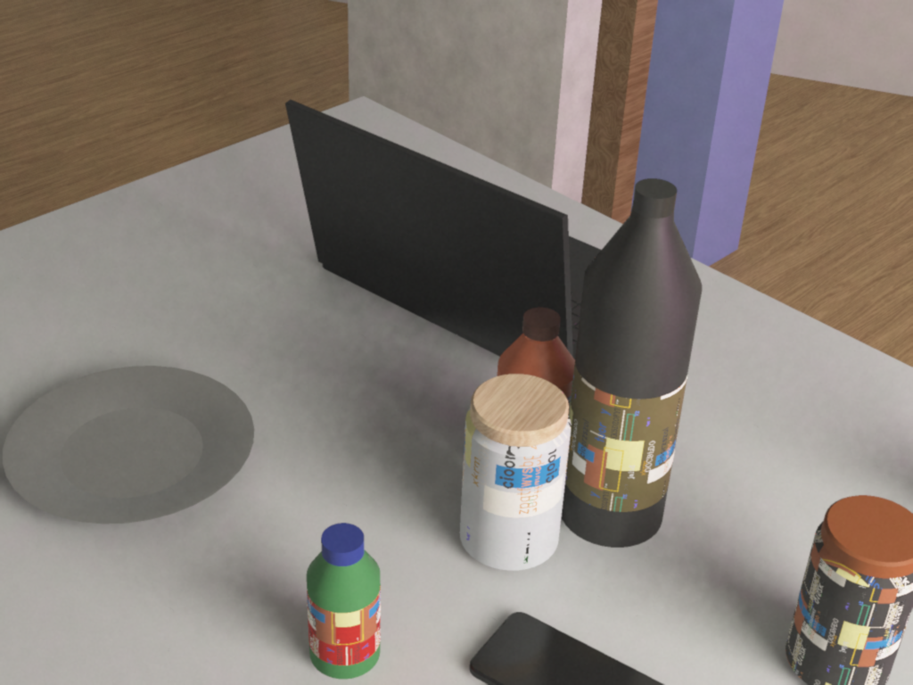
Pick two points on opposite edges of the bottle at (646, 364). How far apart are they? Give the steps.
Actual size ≈ 8.6 cm
Endpoints: (575, 356), (687, 369)
Size in pixels = sqrt((687 - 575)^2 + (369 - 356)^2) = 113 px
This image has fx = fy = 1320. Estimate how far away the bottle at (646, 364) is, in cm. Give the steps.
Distance = focal length * actual size / size in pixels = 1320 * 8.6 / 113 = 100.5 cm
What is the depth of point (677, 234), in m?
0.95
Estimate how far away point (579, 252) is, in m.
1.44
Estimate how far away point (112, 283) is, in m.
1.38
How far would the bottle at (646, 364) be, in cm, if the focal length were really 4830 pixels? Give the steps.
Distance = focal length * actual size / size in pixels = 4830 * 8.6 / 113 = 367.6 cm
